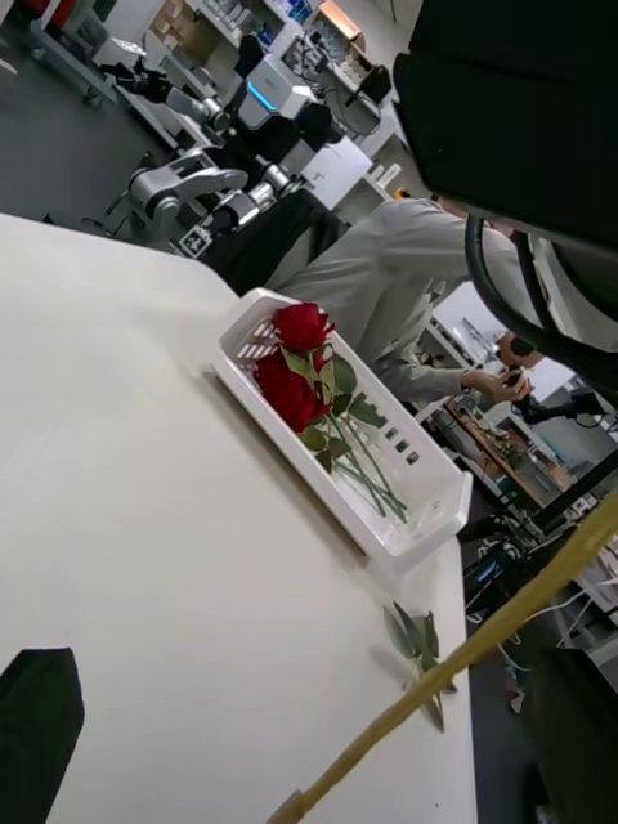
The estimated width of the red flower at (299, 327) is 6.9 centimetres.
